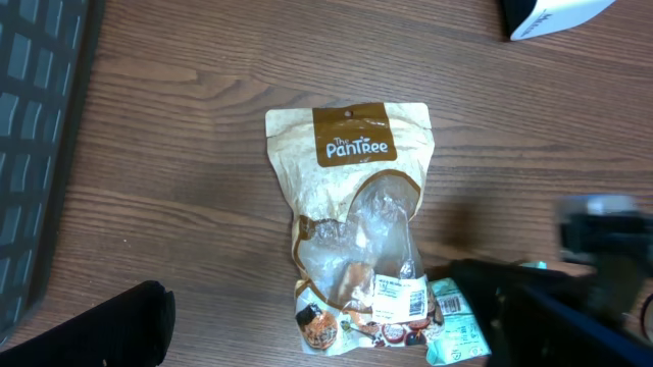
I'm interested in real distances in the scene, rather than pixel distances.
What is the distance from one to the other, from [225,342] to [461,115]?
31.6 centimetres

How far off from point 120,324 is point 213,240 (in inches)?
9.56

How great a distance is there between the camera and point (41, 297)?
294mm

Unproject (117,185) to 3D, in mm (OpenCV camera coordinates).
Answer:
(-192, 1, 300)

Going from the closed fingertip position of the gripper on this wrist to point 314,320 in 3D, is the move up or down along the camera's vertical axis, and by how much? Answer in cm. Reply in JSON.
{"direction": "down", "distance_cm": 8.5}

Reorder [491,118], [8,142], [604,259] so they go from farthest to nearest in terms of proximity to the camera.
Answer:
[491,118], [8,142], [604,259]

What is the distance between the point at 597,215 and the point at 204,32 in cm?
33.1

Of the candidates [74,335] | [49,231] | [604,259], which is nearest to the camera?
[74,335]

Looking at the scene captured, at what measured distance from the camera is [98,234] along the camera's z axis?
30.0 cm

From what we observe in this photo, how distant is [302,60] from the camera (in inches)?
12.32

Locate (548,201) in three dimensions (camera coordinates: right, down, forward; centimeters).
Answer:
(22.5, 1.7, 33.7)

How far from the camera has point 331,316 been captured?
0.289 meters

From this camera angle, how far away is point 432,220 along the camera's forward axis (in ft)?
1.071

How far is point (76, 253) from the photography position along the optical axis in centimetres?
29.8

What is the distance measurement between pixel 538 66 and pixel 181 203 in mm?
376

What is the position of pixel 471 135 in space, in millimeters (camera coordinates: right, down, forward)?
(143, -49, 328)

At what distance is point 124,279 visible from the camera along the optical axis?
302 mm

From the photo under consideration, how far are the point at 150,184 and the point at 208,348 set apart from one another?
16.3 cm

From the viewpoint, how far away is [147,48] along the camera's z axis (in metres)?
0.301

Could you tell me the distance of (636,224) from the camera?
178 millimetres

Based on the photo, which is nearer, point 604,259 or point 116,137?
point 604,259

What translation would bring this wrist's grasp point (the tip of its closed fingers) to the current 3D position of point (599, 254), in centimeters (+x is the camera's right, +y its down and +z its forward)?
(15.2, 0.5, 8.7)

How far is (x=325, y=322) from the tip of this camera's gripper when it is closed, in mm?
211

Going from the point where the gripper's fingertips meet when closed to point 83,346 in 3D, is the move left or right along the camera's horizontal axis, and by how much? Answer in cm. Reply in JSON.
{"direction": "left", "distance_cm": 4.7}

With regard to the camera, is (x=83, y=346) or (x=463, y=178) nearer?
(x=83, y=346)

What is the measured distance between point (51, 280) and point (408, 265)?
0.322 metres

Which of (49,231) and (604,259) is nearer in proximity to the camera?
(604,259)
